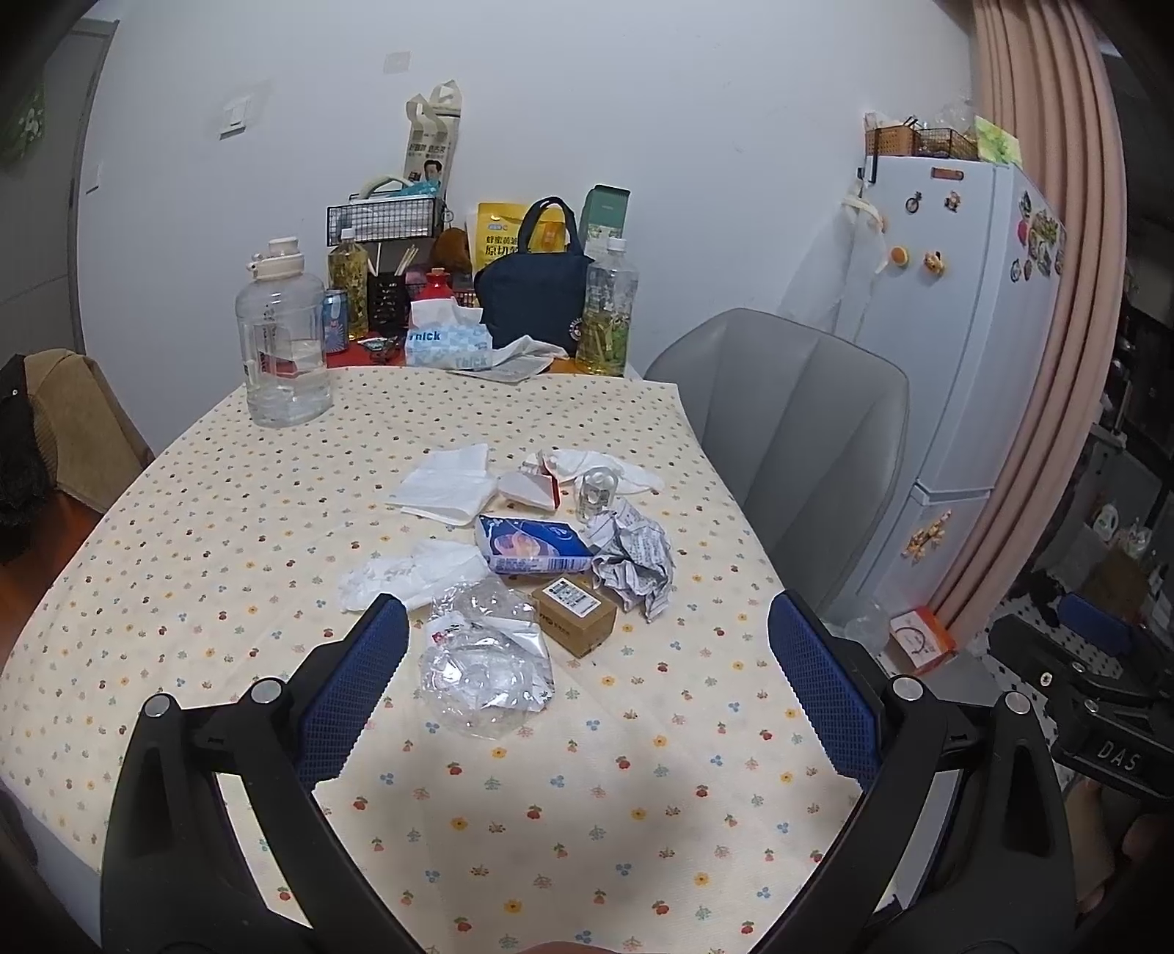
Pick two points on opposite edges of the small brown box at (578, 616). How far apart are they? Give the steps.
Actual size ≈ 5.0 cm
Edge pixels: (548, 584), (602, 641)
Size in the image = √((602 - 548)² + (641 - 584)²) = 79 px
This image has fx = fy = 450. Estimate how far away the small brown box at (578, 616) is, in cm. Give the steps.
Distance = focal length · actual size / size in the image = 450 · 5.0 / 79 = 28.5 cm
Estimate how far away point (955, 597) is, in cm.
109.3
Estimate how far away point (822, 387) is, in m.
0.643
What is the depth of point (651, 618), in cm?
30.1
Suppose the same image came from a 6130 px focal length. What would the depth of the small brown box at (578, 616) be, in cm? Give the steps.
Distance = focal length · actual size / size in the image = 6130 · 5.0 / 79 = 388.0 cm
